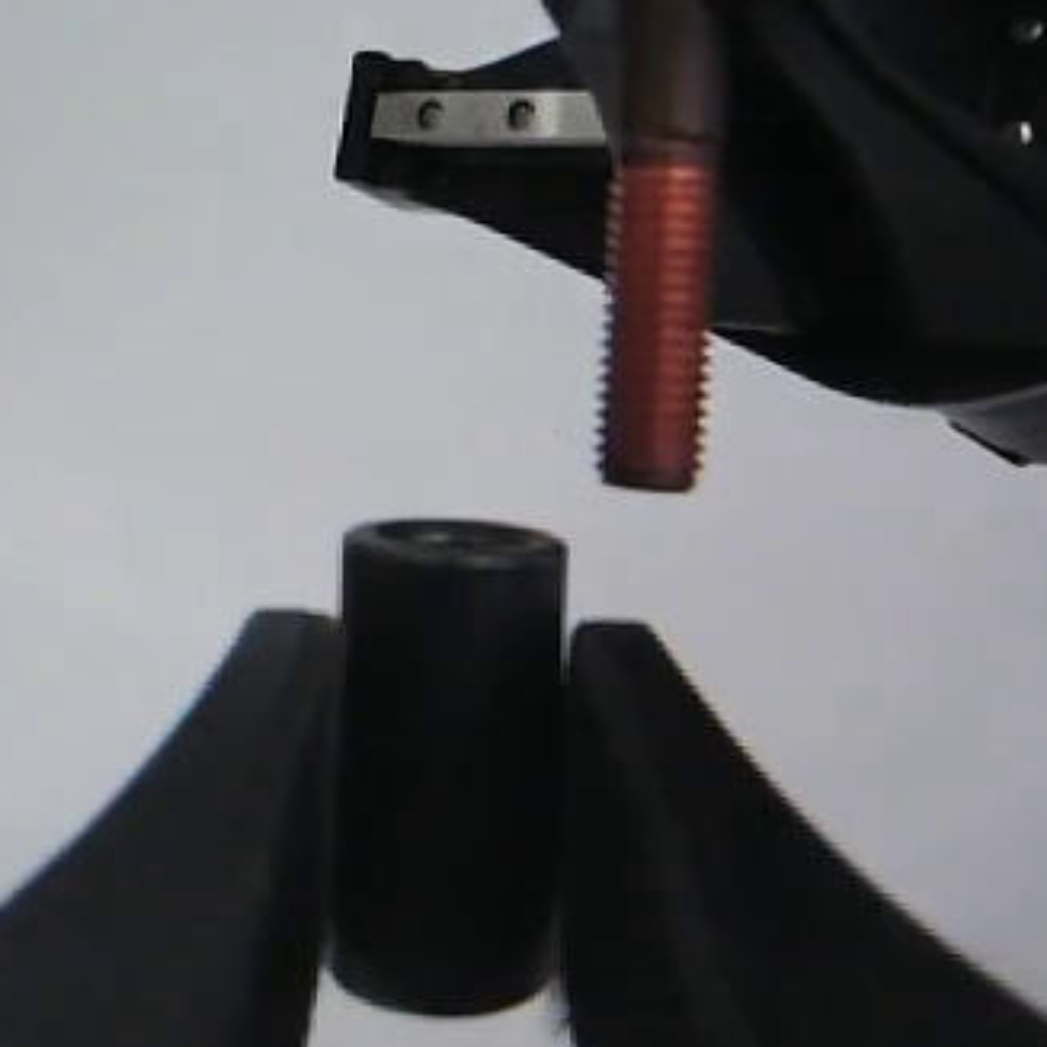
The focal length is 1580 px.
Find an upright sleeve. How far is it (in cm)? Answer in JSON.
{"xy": [446, 766], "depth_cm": 11.1}
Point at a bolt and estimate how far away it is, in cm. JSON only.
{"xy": [670, 91], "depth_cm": 12.9}
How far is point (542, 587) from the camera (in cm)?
11.4
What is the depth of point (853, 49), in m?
0.138
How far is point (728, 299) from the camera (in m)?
0.190
